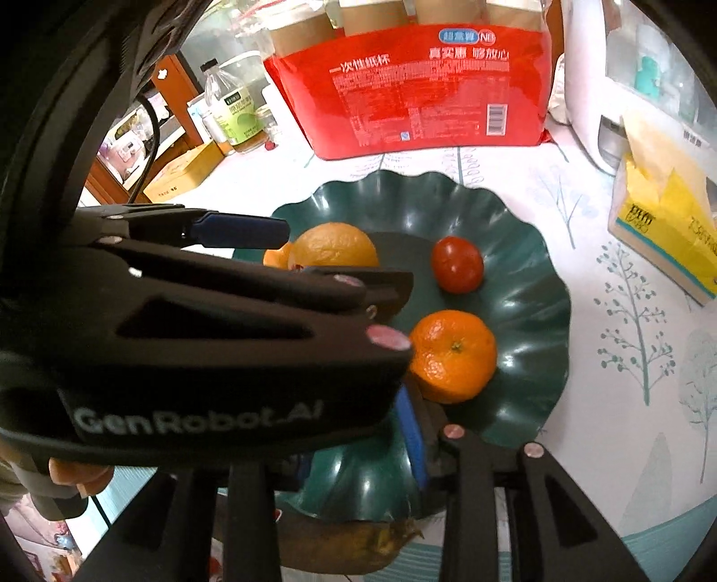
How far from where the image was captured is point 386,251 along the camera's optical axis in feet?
0.624

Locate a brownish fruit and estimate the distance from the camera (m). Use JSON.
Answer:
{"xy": [358, 541], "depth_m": 0.081}

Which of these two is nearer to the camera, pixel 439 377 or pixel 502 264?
pixel 439 377

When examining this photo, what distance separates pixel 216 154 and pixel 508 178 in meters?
0.494

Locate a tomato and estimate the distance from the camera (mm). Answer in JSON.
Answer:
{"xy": [456, 264], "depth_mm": 144}

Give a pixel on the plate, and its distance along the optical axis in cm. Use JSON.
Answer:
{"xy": [529, 286], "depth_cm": 13.7}

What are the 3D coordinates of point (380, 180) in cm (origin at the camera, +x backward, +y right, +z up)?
(-20.7, 1.7, 10.4)

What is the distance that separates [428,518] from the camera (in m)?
0.108

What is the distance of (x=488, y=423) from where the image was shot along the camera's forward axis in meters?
0.114

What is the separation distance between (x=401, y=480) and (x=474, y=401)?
5.4 cm

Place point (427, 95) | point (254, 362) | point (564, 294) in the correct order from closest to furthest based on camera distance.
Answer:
1. point (254, 362)
2. point (564, 294)
3. point (427, 95)

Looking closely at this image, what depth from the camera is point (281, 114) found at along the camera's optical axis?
31.1 cm

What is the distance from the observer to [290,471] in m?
0.063

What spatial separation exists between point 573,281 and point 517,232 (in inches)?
2.16

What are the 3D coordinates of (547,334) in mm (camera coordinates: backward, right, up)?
(-118, 98, -14)

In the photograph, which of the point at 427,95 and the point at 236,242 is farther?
the point at 427,95

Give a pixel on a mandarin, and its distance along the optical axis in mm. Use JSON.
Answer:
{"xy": [453, 355], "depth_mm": 111}

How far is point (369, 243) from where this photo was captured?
152mm

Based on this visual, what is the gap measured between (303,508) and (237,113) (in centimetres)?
50.5

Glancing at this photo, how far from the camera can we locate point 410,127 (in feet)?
0.763

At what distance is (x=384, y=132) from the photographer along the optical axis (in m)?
0.243
